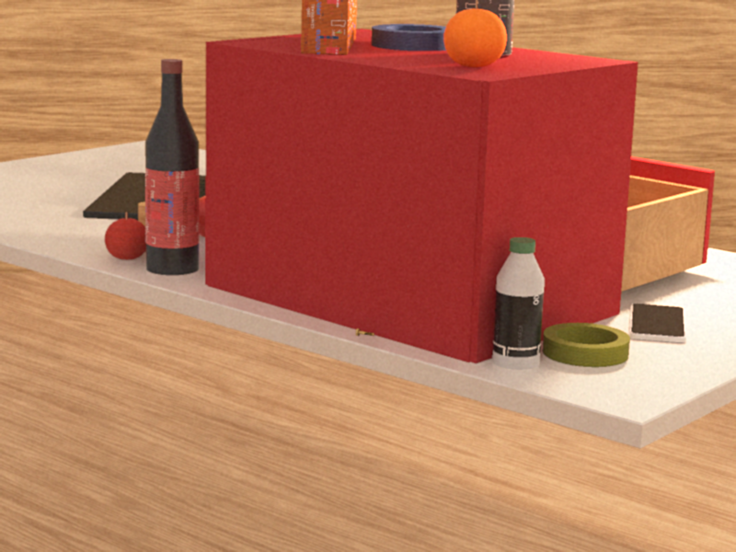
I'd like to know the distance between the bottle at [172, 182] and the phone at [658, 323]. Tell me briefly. approx 0.70 metres
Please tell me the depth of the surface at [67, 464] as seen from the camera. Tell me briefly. About 3.16 metres from the camera.
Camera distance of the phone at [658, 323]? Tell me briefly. It's about 1.98 metres away.
